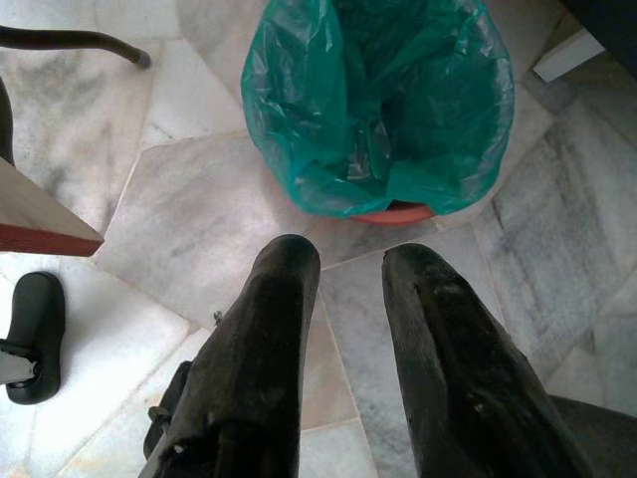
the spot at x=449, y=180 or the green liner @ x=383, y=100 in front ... the spot at x=449, y=180
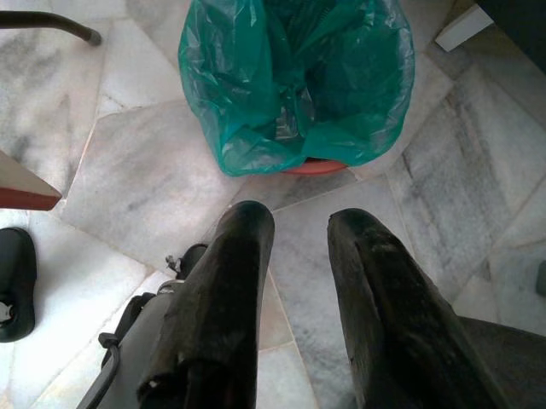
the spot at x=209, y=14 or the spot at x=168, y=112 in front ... the spot at x=209, y=14
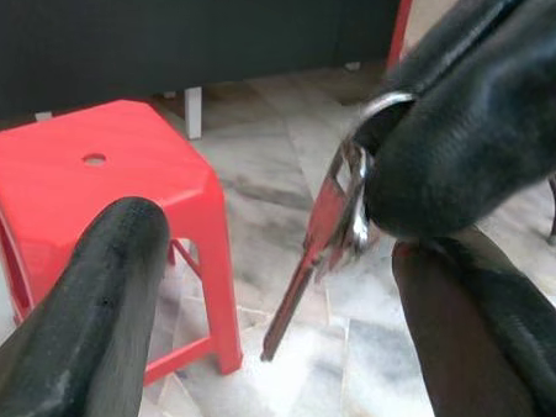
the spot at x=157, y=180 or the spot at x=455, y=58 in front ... the spot at x=455, y=58
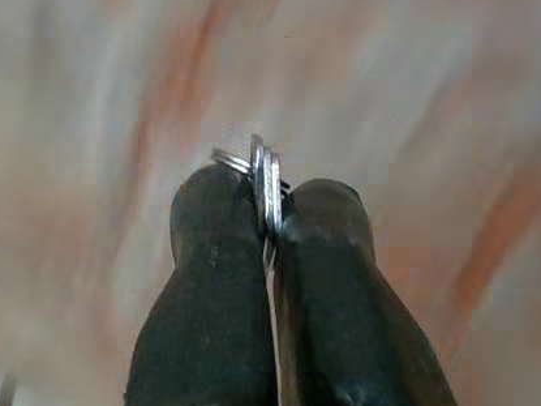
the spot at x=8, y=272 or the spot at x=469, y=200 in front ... the spot at x=469, y=200
